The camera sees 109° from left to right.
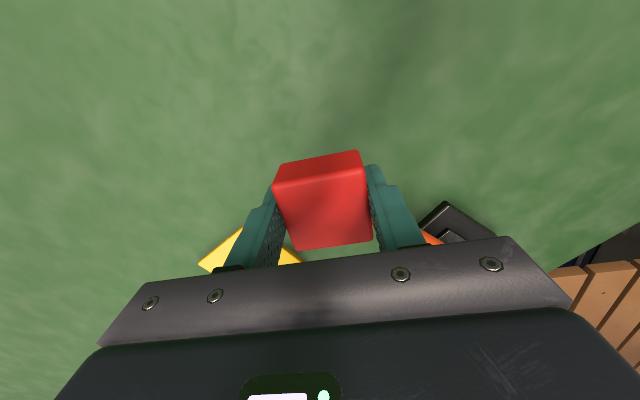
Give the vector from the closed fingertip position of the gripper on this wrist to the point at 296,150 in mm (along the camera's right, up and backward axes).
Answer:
(-31, 48, -113)

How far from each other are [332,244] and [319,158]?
0.052 m

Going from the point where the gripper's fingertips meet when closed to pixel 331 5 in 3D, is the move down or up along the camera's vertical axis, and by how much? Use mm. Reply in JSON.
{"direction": "up", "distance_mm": 156}

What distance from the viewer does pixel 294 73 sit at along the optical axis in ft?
0.733

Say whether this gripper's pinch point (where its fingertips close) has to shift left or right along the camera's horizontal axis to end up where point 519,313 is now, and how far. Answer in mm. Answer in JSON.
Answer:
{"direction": "right", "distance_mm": 35}

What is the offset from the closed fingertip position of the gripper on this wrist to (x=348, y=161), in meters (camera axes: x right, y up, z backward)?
(0.012, 0.012, 0.030)

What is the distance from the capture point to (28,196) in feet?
1.021

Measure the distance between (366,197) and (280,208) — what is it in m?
0.047

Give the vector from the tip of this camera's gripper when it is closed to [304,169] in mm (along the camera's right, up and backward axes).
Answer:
(-12, 8, 26)

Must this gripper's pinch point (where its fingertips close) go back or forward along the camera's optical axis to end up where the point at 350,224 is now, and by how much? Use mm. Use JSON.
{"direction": "back", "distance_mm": 21}

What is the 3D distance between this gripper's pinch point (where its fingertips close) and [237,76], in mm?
159

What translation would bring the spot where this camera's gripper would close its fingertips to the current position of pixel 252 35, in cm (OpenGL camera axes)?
(-6.4, 14.0, -5.6)

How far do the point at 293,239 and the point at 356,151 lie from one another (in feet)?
0.210

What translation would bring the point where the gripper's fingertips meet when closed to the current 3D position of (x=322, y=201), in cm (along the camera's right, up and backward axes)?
(-0.2, -1.0, 2.9)

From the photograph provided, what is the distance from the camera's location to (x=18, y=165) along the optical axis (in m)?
0.286

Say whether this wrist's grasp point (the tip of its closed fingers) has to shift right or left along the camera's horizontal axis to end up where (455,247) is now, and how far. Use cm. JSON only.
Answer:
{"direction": "right", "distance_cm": 3.2}

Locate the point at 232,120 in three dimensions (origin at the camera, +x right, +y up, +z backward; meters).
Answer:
(-0.095, 0.086, -0.249)

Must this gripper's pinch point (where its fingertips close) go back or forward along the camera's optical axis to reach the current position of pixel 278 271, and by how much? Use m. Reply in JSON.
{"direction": "back", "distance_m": 0.086}

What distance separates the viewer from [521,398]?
0.034 meters

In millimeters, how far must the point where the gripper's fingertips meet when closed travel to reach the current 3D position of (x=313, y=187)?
34
